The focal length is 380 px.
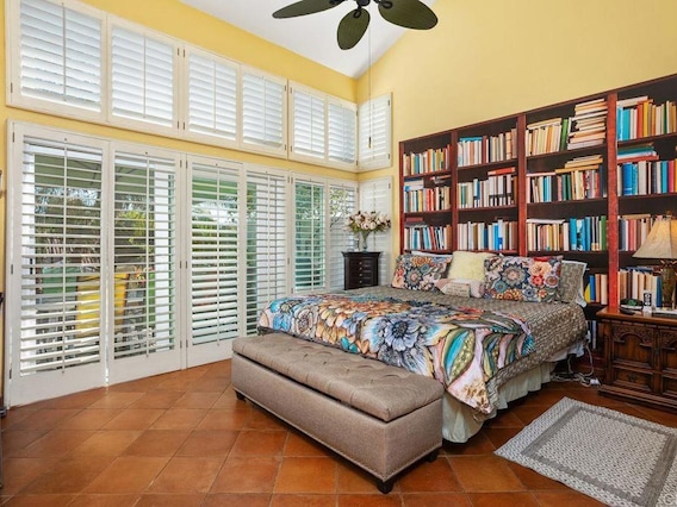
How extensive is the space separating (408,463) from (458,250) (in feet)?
8.88

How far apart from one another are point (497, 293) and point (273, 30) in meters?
3.54

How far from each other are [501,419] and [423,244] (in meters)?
2.34

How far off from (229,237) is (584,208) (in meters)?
3.39

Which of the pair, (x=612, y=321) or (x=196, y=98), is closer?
(x=612, y=321)

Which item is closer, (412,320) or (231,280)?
(412,320)

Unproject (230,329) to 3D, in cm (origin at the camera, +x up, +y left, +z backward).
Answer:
(-77, 110, -388)

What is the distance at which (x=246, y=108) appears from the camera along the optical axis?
4023 mm

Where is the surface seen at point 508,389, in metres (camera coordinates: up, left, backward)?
(-0.91, -1.14, -2.54)

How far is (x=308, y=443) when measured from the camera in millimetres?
2251

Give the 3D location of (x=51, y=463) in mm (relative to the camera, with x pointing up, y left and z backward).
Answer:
(-1128, 1537, -2039)

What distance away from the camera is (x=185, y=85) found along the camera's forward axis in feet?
11.7

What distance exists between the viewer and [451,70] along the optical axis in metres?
4.26

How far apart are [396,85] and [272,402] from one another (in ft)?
13.3

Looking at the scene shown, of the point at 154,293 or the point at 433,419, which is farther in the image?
the point at 154,293

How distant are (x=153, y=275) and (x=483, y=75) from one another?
3842mm

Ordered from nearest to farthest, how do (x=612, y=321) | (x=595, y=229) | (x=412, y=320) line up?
(x=412, y=320) → (x=612, y=321) → (x=595, y=229)

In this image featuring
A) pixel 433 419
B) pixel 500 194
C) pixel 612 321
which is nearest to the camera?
pixel 433 419

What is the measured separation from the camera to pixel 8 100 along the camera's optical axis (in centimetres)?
271

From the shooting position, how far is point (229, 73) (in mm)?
3869

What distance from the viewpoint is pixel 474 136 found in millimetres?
4096

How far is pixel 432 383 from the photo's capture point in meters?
2.00

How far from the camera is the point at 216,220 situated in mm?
3746
